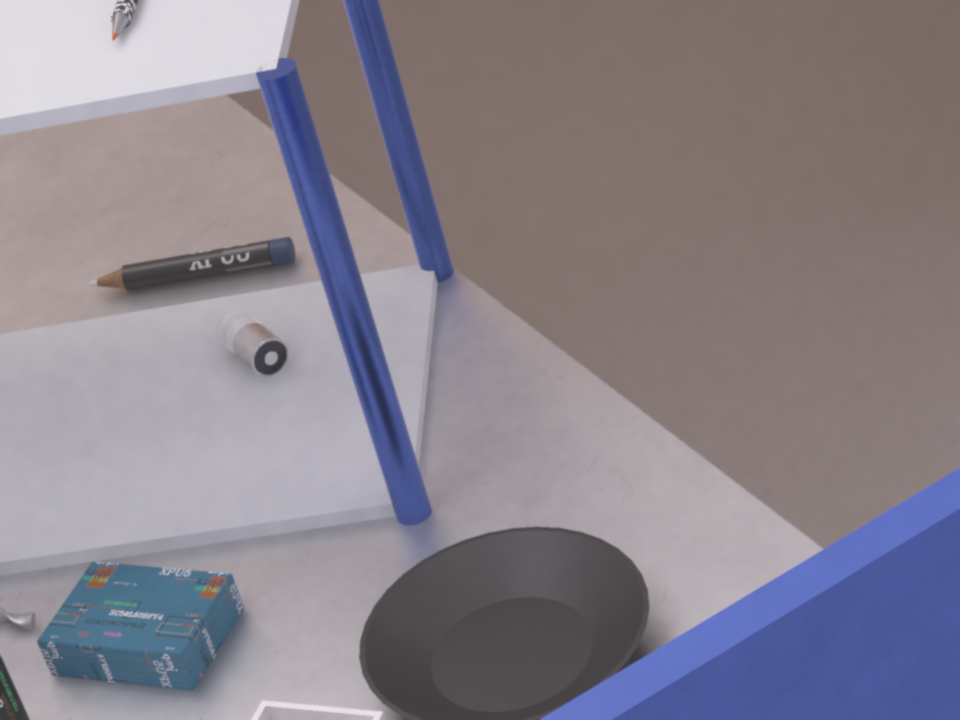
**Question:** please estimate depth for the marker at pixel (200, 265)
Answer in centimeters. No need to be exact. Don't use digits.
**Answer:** one hundred sixty-eight centimetres

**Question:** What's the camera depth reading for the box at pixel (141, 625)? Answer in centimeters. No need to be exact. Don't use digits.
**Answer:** one hundred thirty-six centimetres

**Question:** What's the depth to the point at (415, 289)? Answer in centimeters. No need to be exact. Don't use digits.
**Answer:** one hundred sixty-one centimetres

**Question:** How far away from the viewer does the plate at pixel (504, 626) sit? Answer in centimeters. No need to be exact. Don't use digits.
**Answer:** one hundred thirty-three centimetres

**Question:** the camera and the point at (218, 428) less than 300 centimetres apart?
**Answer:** yes

